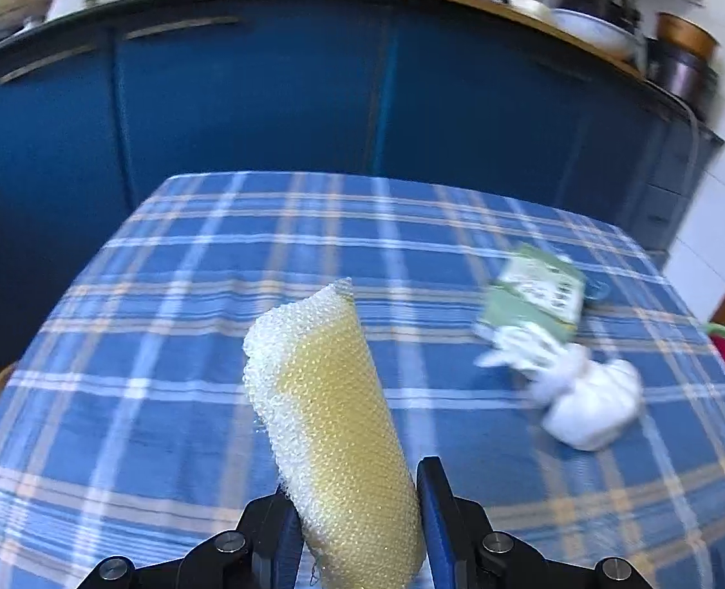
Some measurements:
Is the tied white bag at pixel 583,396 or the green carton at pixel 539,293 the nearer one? The tied white bag
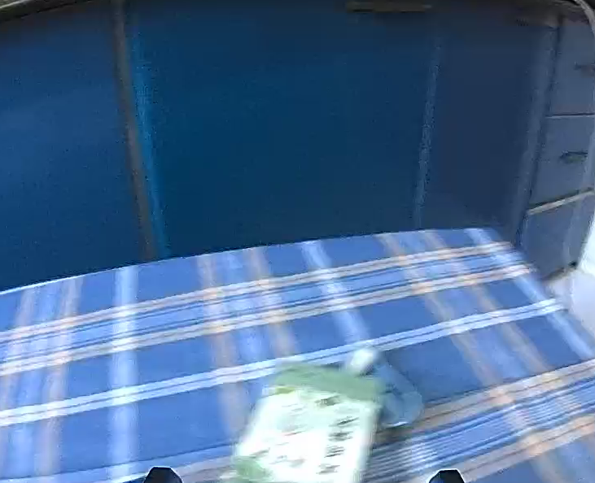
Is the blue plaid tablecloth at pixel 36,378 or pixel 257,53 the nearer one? The blue plaid tablecloth at pixel 36,378
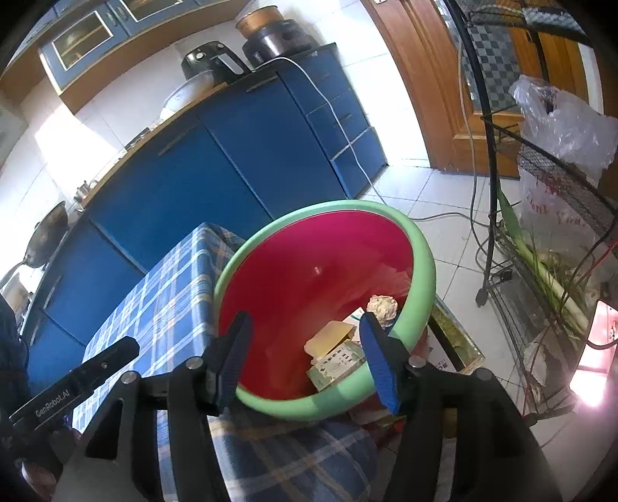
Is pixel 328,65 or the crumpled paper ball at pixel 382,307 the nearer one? The crumpled paper ball at pixel 382,307
